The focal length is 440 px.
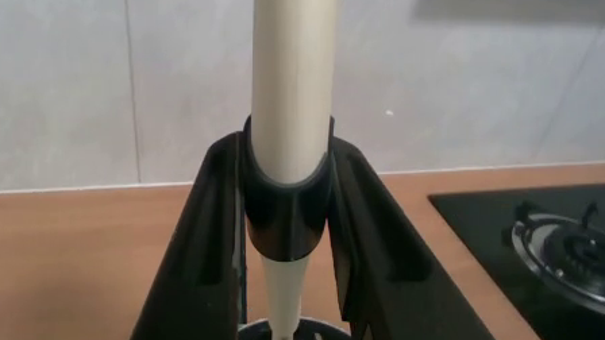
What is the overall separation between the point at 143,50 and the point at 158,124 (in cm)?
12.8

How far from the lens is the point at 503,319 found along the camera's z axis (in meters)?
0.644

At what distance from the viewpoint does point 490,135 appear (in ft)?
3.112

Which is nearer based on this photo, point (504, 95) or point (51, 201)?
point (51, 201)

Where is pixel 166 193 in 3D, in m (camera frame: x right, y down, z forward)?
(-0.231, 0.039, 0.720)

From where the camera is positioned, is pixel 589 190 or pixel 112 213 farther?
pixel 589 190

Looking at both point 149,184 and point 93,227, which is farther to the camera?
point 149,184

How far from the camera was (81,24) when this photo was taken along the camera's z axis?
57.1cm

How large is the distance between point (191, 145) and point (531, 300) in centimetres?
57.9

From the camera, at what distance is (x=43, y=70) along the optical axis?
589 millimetres

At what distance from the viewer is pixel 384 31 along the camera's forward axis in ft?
2.375

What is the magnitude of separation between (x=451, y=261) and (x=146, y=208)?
0.490 metres

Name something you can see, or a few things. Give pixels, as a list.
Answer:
- handle (292, 58)

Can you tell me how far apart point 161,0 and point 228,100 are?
0.617 ft

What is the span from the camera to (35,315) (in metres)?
0.484

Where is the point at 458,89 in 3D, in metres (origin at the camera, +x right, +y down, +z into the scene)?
(0.283, -0.149, 0.845)

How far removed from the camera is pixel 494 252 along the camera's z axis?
2.456ft

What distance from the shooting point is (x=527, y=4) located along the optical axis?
0.780 m
